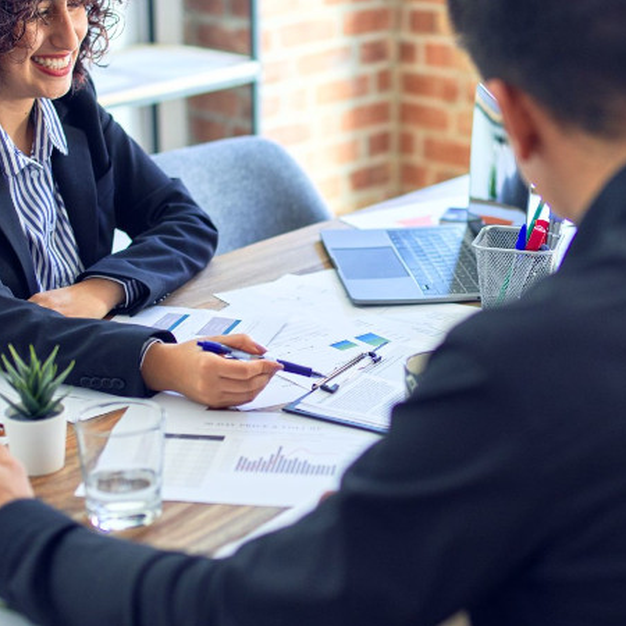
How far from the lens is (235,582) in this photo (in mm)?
895

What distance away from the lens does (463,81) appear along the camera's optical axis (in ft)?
12.2

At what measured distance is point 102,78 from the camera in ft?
10.1

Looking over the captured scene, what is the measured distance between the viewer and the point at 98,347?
5.05ft

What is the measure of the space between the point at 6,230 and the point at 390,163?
227 centimetres

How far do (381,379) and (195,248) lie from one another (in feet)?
1.71

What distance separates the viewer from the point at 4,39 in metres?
1.83

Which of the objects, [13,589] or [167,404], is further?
[167,404]

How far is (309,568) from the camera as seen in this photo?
86 centimetres

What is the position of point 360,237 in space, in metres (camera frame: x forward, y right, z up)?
(2.13, 0.08, 0.12)

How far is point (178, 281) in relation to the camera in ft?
6.21

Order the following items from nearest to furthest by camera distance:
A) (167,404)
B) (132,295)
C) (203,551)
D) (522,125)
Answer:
(522,125)
(203,551)
(167,404)
(132,295)

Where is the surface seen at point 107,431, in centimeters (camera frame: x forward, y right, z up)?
(123, -19, -11)

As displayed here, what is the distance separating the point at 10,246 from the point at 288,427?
0.62m

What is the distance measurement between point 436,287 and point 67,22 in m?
0.65

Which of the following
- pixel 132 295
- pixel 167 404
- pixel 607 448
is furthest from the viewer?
pixel 132 295

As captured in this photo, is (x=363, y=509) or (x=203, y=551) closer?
(x=363, y=509)

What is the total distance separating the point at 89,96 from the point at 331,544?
1.38 m

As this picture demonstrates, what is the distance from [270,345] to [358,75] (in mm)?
2254

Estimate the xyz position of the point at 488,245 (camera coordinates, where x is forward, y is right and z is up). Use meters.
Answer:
(1.83, 0.25, 0.09)

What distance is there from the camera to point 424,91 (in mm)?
3836

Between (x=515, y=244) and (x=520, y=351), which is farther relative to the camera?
(x=515, y=244)

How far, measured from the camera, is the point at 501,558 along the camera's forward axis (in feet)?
2.71
